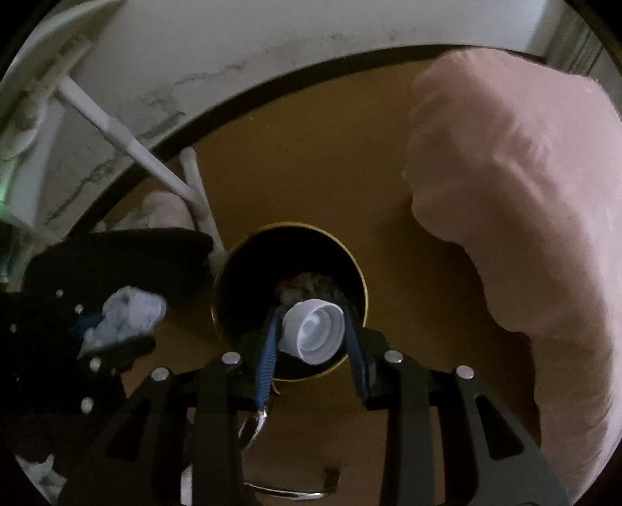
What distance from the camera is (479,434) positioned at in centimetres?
4.1

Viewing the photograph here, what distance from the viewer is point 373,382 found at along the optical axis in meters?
0.072
